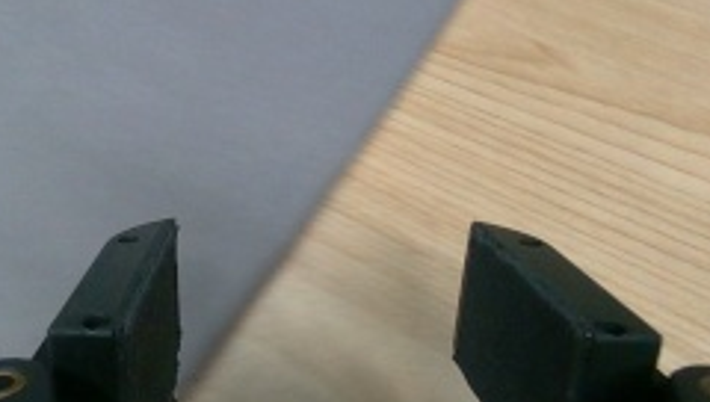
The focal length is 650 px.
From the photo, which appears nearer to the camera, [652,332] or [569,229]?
[652,332]

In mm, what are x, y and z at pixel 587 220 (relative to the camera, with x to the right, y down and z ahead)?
(51, 5, 154)

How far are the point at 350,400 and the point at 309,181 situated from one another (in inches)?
2.02

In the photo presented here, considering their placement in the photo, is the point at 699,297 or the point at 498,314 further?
the point at 699,297

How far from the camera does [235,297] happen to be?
129 mm

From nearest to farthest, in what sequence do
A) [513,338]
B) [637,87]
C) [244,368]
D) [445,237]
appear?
[513,338] < [244,368] < [445,237] < [637,87]

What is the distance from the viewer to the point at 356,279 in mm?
136

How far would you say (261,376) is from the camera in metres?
0.121

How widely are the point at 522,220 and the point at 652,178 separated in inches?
1.42

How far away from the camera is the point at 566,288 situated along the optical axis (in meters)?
0.083

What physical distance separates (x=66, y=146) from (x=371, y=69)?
0.079m

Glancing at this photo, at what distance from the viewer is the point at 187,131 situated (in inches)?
5.98

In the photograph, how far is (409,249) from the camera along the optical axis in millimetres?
142

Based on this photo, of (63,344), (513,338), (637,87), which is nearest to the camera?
(63,344)

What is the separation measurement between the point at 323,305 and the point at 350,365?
0.013 meters

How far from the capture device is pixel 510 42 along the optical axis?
7.33 inches

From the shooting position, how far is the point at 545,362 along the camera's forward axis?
0.079 m

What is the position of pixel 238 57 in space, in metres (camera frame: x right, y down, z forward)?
(-0.031, -0.038, 0.169)

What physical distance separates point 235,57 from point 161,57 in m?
0.019

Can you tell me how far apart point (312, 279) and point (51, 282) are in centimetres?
5.3

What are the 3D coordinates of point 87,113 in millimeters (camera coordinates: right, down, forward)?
(-65, -21, 151)

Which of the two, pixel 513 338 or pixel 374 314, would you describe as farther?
pixel 374 314

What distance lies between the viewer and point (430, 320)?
5.26 inches
